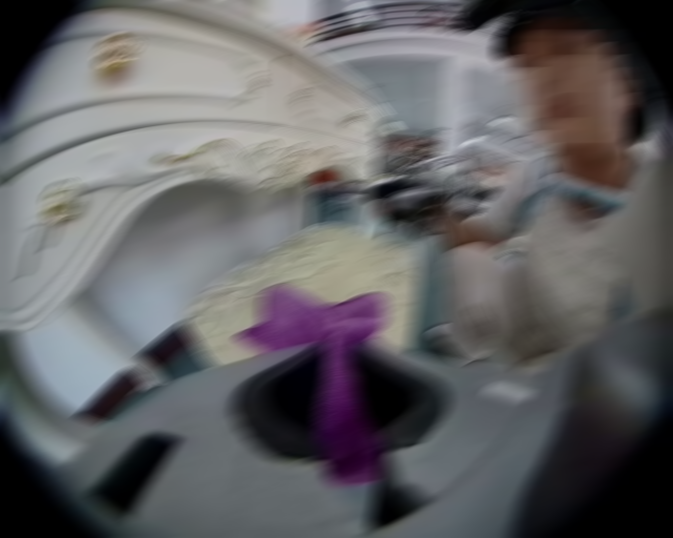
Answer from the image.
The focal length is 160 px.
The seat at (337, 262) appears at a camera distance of 22.5 cm.
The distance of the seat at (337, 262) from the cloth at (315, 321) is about 11.5 cm.
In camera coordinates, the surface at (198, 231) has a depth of 45.3 cm.
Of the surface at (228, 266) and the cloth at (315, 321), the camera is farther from the surface at (228, 266).
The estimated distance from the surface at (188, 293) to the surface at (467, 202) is 347.0 cm.
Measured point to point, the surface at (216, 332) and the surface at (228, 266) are 57.6 cm apart.
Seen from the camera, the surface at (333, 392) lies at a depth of 8.4 cm.
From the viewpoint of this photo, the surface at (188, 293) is 46.8 cm away.
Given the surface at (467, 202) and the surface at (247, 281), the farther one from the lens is the surface at (467, 202).
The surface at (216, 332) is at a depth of 13.2 cm.
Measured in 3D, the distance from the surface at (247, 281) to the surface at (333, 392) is 16.0 cm.
